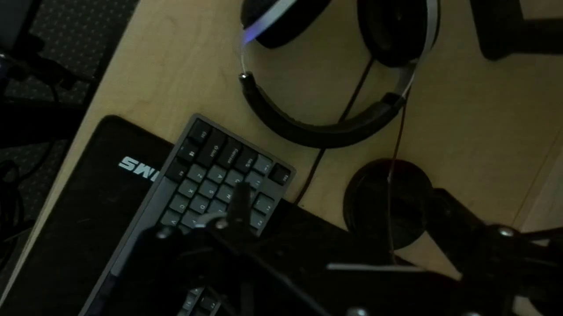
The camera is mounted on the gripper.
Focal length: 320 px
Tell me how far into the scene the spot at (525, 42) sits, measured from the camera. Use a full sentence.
The spot at (525, 42) is at a depth of 36.2 cm.
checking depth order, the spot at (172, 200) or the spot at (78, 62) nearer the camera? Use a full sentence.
In the depth comparison of the spot at (172, 200) and the spot at (78, 62), the closer one is the spot at (172, 200).
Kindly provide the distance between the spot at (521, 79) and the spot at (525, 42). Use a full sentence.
The distance of the spot at (521, 79) from the spot at (525, 42) is about 10.5 cm.
